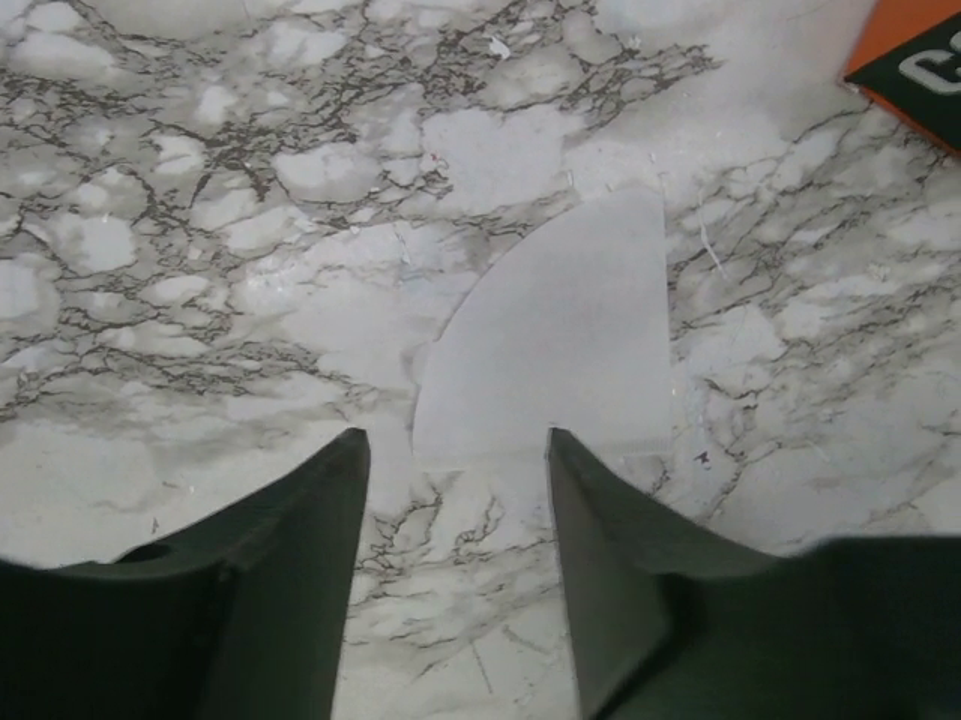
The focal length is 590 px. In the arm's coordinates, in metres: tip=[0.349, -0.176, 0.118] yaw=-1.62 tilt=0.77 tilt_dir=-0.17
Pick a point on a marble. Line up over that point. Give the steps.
Marble: pixel (259, 194)
Where the gripper would land: (441, 384)
Offset right in the picture: about -0.072 m
Offset up in the picture: about 0.079 m
Picture right, in the arm's axes = (cos(yaw), sin(yaw)) = (cos(-1.62), sin(-1.62)) = (-0.049, -0.999)
Picture up, in the arm's axes = (-sin(yaw), cos(yaw)) = (0.999, -0.049)
Move = offset right * picture right + offset up * picture up = -0.072 * (-0.049, -0.999) + 0.079 * (0.999, -0.049) = (0.082, 0.068) m
Goal = tip + move = (0.349, -0.176) + (0.082, 0.068) = (0.431, -0.108) m
Distance to move = sqrt(0.082^2 + 0.068^2) = 0.107 m
Already lined up (within 0.02 m)? 0.107 >= 0.02, so no
